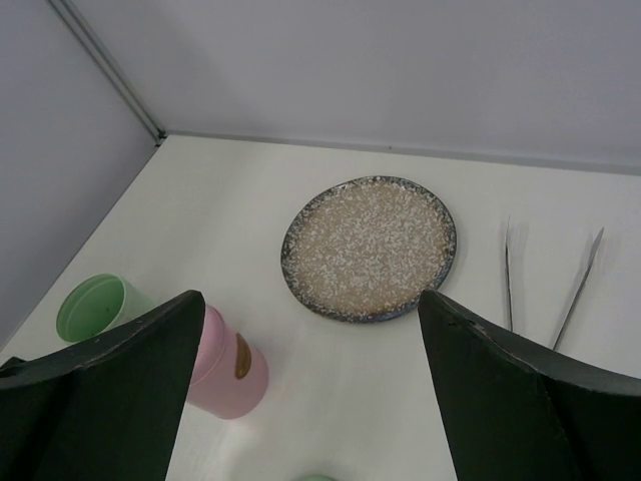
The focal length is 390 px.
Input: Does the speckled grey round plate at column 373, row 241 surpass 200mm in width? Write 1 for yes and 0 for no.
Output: 1
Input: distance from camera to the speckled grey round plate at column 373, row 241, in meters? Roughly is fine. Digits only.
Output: 0.63
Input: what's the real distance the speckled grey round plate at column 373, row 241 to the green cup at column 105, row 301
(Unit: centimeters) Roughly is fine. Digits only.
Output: 42
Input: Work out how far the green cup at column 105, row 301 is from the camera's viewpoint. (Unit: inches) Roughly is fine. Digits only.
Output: 23
